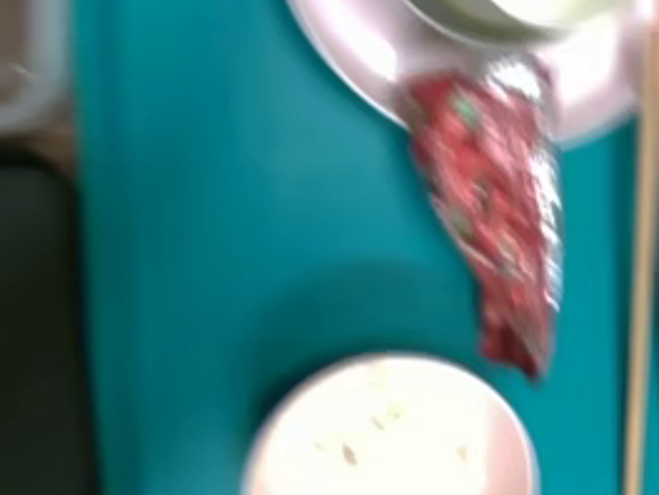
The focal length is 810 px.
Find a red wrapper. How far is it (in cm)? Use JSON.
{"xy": [483, 108], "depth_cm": 30.7}
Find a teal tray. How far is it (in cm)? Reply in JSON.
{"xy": [273, 261], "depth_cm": 34.7}
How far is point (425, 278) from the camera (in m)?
0.36
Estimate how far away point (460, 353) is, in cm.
37.1
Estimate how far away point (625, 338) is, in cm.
38.4
